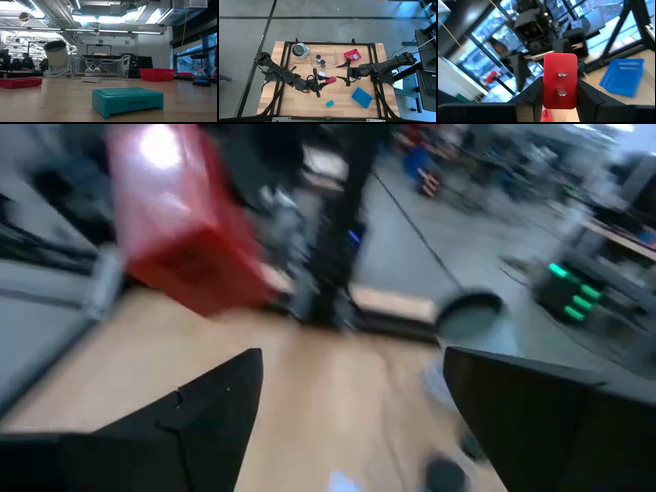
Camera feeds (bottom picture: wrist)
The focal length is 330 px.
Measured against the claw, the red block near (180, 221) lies left.
